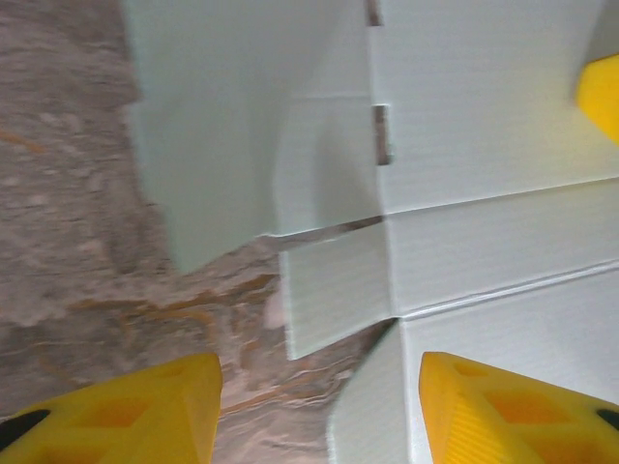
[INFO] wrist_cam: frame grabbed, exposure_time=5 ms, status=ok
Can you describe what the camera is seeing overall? A pale, unfolded box with creases, flaps and slots lies open across much of the view. Two yellow gripper fingers reach in from the bottom corners, and part of another yellow object shows at the right edge. The picture is a little blurry.
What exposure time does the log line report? The log line reports an exposure time of 5 ms.
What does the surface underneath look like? It is a brown and grey surface with a marbled, stone-like pattern and rusty streaks.
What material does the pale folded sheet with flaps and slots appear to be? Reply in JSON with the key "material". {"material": "cardboard"}
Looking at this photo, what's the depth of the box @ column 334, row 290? Approximately 13.6 cm.
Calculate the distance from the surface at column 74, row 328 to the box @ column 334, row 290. Approximately 8.3 cm.
